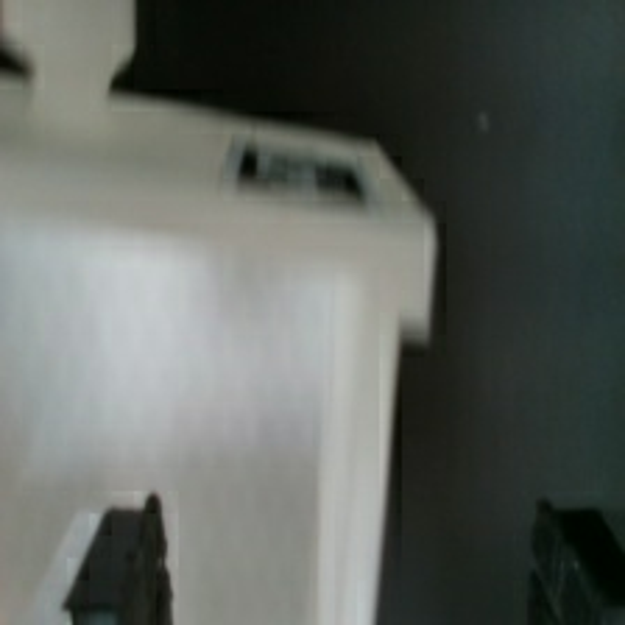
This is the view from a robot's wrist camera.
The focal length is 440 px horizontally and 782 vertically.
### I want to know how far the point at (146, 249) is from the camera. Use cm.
9.9 centimetres

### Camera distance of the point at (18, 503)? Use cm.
10.7 centimetres

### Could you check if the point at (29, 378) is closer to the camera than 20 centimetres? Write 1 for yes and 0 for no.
1

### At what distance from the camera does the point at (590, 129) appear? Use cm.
10.2 centimetres

